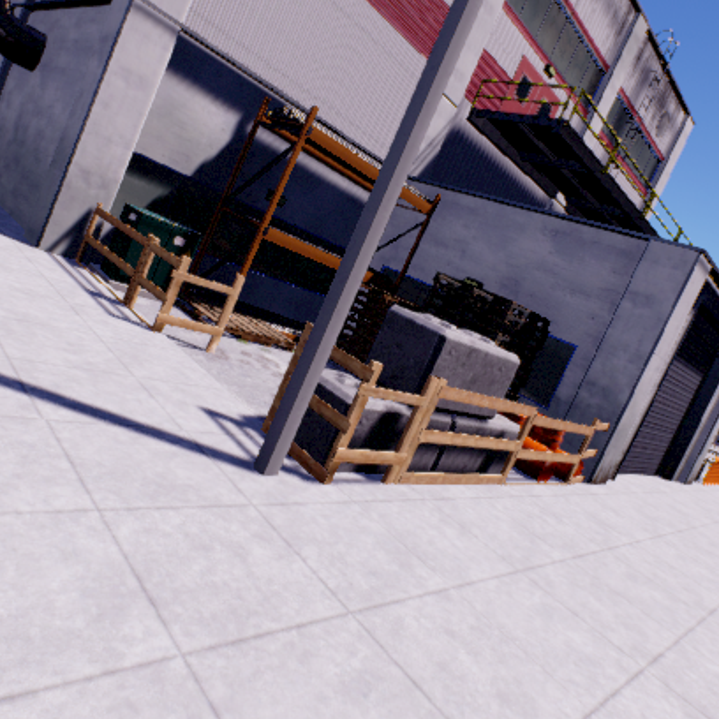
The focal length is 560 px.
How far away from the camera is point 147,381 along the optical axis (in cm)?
630

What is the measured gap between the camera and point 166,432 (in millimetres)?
5273

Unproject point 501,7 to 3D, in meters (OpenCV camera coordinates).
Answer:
(4.06, -10.07, 15.35)

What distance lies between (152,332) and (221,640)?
5.98m

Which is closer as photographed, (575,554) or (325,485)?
(325,485)

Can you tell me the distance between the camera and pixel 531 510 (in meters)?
7.82

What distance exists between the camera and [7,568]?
297cm

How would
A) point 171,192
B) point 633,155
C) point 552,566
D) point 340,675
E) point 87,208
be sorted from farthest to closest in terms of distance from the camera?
point 633,155, point 171,192, point 87,208, point 552,566, point 340,675

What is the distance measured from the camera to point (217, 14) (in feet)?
35.6

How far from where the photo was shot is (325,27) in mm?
12409

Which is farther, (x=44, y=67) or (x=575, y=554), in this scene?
(x=44, y=67)

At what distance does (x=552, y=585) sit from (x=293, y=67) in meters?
11.5

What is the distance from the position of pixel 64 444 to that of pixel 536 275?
35.1ft

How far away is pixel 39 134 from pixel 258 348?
712 centimetres

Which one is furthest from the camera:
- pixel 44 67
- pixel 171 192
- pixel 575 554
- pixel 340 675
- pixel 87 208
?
pixel 44 67

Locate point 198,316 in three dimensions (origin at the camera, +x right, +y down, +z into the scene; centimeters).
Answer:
(-318, -89, 1117)

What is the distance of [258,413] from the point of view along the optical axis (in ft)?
24.1

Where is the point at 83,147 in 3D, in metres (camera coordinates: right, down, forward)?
(-5.05, -3.92, 10.16)

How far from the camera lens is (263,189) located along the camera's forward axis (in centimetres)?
1312

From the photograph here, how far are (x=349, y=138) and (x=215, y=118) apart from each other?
3.53 metres

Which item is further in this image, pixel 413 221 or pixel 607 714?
pixel 413 221

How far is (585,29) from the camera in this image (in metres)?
18.5

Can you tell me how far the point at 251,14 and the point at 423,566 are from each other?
1129 cm
